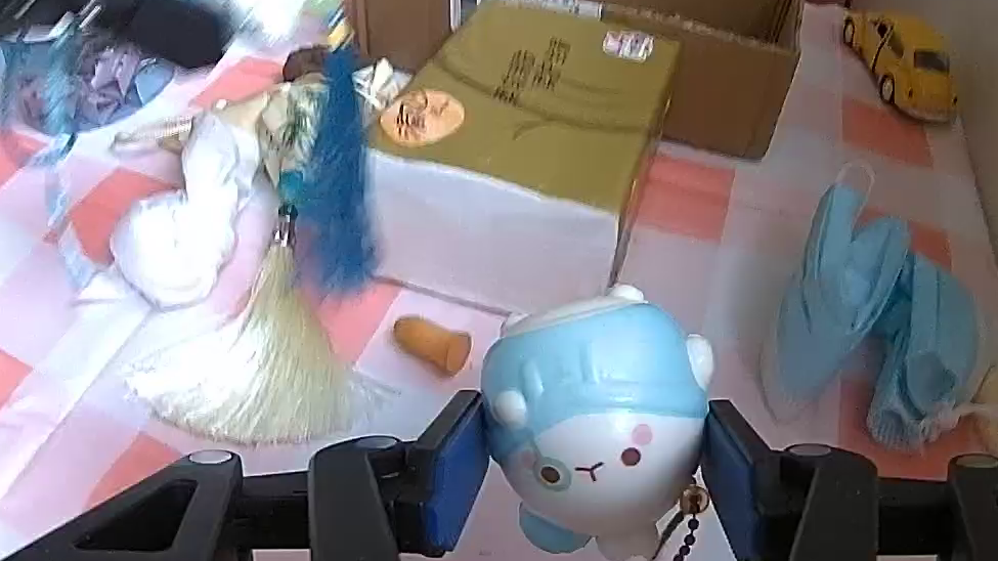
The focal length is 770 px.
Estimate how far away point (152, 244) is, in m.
0.24
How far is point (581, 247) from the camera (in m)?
0.25
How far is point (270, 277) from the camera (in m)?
0.26
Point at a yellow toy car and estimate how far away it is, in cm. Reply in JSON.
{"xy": [909, 58], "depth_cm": 42.7}
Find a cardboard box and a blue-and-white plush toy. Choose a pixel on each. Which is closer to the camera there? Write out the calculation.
Cardboard box: pixel (511, 156), depth ≈ 24.8 cm
Blue-and-white plush toy: pixel (597, 391), depth ≈ 12.2 cm
Depths: 12.2 < 24.8
Closer to the camera: blue-and-white plush toy
